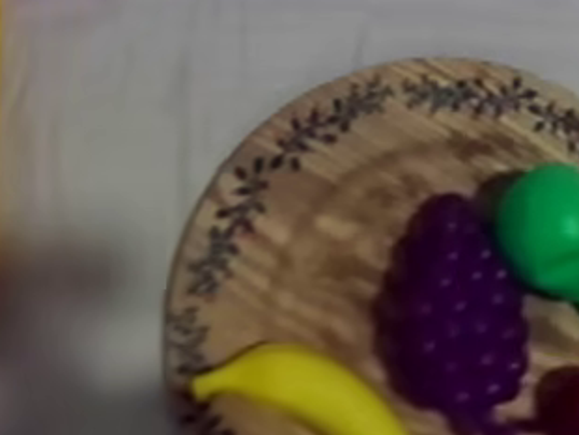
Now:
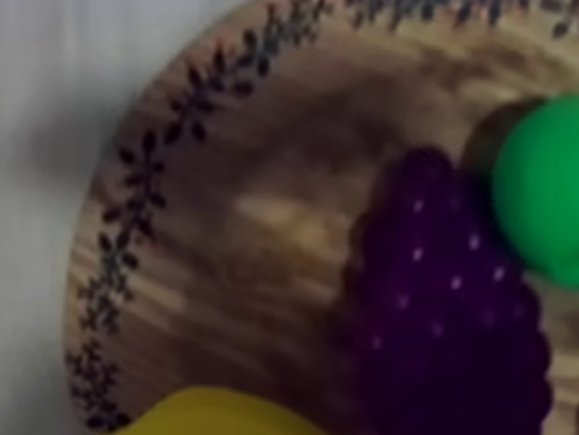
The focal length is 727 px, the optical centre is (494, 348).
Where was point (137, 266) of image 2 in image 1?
[237, 253]
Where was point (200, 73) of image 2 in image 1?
[300, 123]
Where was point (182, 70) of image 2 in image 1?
[287, 118]
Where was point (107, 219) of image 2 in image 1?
[219, 216]
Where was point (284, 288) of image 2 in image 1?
[342, 282]
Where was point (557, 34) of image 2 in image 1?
[537, 129]
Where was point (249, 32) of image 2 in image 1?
[337, 100]
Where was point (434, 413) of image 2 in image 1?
[458, 360]
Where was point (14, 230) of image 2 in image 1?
[131, 215]
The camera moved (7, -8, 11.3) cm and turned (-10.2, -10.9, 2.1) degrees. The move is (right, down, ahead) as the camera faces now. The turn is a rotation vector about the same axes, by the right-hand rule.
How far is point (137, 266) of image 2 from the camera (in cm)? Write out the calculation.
In image 1: (237, 253)
Lens distortion: too large to triangulate
Depth by eye ≈ 25.7 cm
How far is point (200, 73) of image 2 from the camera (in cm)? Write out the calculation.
In image 1: (300, 123)
Lens distortion: too large to triangulate
Depth by eye ≈ 24.7 cm
